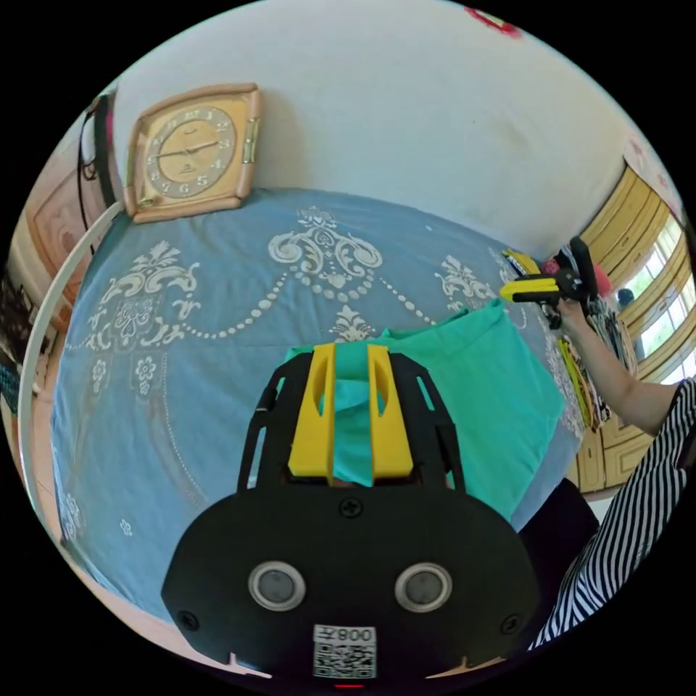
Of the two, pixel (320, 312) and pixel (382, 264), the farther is pixel (382, 264).
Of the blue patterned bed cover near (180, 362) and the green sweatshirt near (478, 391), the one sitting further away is the green sweatshirt.
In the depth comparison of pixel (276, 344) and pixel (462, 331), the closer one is pixel (276, 344).
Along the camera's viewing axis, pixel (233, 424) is 23.2 centimeters out.
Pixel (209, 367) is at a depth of 25.5 centimeters.
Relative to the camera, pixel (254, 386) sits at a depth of 26.3 centimeters.
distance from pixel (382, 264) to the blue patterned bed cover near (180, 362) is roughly 45.3 centimeters
